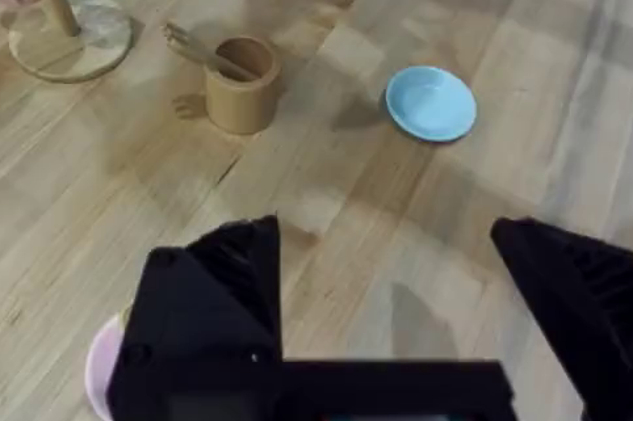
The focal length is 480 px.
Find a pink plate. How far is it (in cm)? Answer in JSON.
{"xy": [103, 354], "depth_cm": 29.8}
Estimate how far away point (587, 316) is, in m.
0.124
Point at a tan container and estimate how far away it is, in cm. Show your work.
Location: (239, 99)
Endpoints: (242, 37), (242, 134)
Size in pixels = 134 − 37 = 97 px
Actual size ≈ 7.5 cm
Depth = focal length × actual size ÷ size in pixels = 480 × 7.5 ÷ 97 = 37.1 cm
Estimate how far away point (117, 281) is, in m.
0.329
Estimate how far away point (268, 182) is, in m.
0.374
